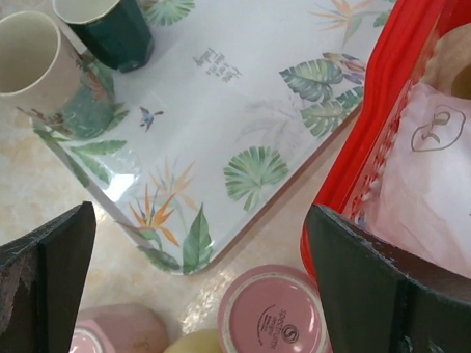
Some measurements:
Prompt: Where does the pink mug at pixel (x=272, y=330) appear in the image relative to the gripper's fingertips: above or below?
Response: below

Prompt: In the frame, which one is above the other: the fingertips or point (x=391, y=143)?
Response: point (x=391, y=143)

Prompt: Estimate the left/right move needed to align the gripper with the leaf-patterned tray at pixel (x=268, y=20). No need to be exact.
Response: right by 3 inches

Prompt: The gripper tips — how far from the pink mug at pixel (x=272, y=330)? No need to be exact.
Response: 7 inches

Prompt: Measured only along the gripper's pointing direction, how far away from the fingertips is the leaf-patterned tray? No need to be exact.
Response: 15 inches

